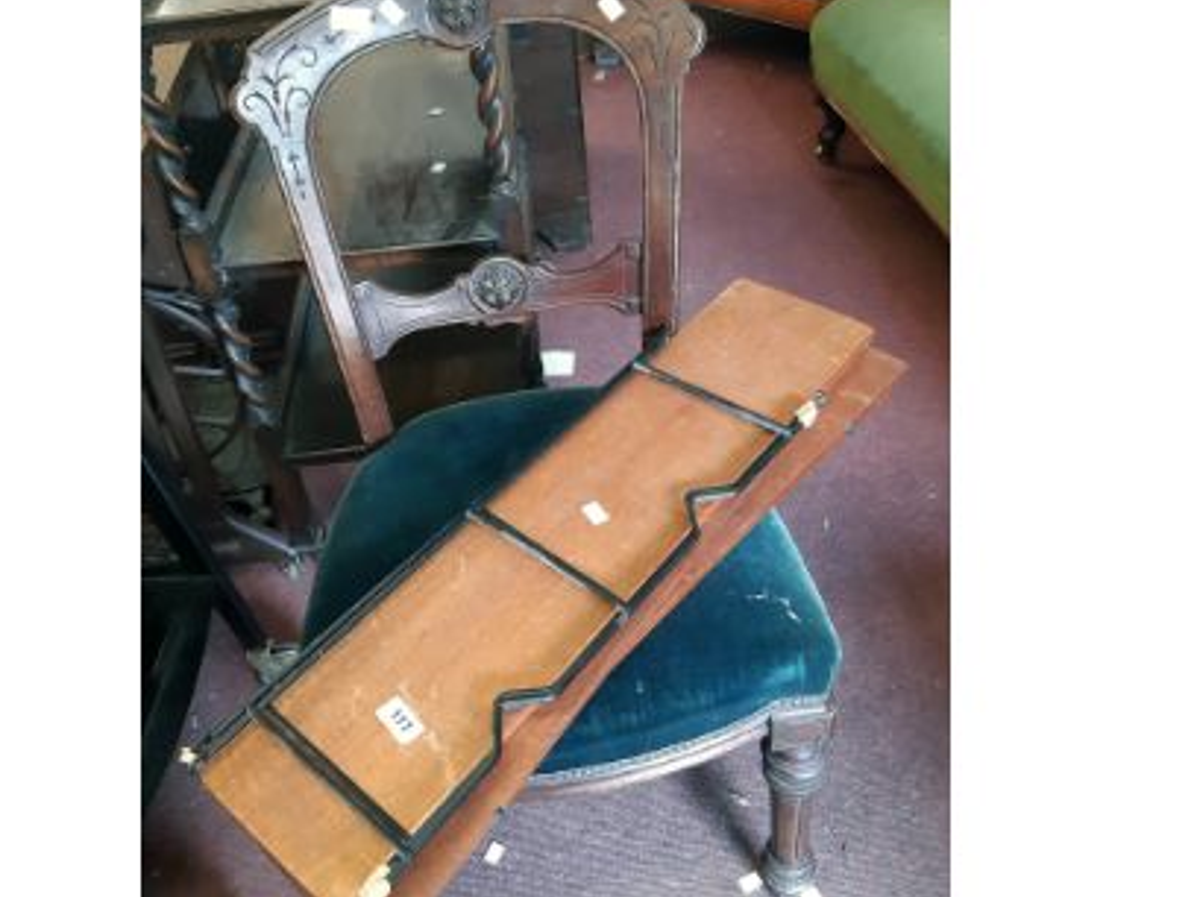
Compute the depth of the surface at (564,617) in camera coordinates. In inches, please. The depth of the surface at (564,617) is 43.0 in.
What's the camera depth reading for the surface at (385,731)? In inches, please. By my estimate, the surface at (385,731) is 41.2 in from the camera.
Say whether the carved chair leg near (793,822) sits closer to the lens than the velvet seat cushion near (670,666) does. no
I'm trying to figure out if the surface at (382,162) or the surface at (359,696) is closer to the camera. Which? Between the surface at (382,162) and the surface at (359,696), the lens is nearest to the surface at (359,696).
